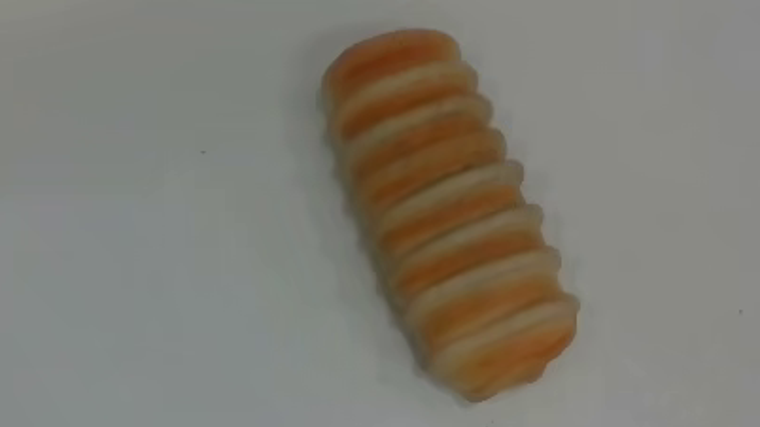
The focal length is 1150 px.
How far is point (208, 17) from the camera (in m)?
0.50
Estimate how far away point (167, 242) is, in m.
0.47
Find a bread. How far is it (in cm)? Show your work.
Position in the image: (467, 265)
Edge pixels: (374, 38), (518, 384)
Size in pixels = √((518 − 374)² + (384 − 38)²) = 375 px
Actual size ≈ 14.6 cm
Distance from the camera = focal length × actual size ÷ size in pixels = 1150 × 14.6 ÷ 375 = 44.8 cm
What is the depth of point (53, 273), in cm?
46.9
